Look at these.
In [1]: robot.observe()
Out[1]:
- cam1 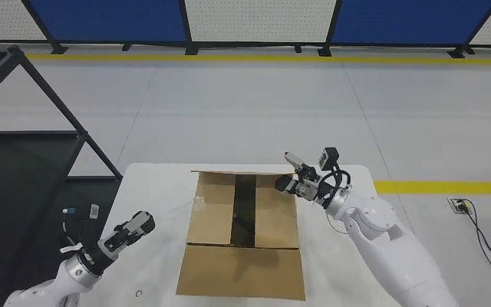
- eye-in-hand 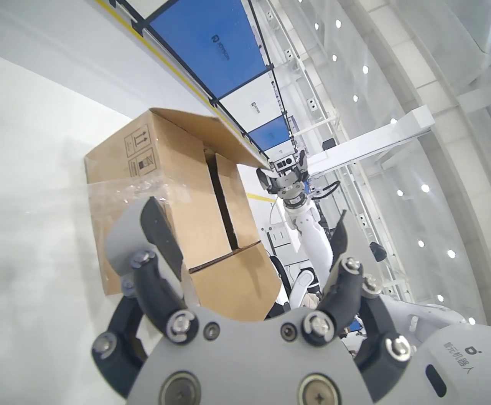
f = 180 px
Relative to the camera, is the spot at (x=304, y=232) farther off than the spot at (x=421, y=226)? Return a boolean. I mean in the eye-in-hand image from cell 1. False
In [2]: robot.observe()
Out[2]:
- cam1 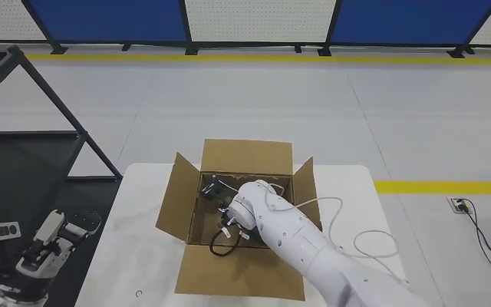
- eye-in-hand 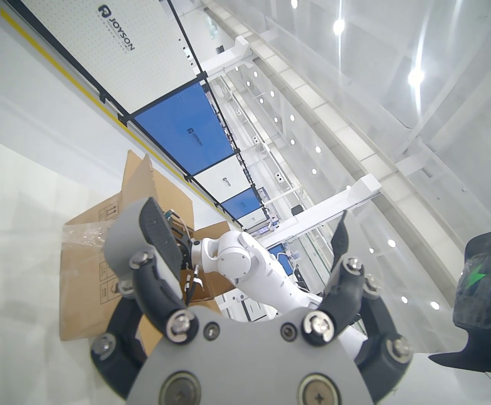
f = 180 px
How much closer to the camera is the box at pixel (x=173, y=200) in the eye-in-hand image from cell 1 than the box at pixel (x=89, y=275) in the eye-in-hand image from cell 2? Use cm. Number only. 7
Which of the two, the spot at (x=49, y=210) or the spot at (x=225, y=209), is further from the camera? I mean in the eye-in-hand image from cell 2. spot at (x=225, y=209)
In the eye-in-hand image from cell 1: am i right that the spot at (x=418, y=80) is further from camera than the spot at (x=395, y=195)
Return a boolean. False
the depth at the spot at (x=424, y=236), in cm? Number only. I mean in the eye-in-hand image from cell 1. 594
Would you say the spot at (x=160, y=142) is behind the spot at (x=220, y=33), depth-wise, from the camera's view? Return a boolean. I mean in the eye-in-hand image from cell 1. False
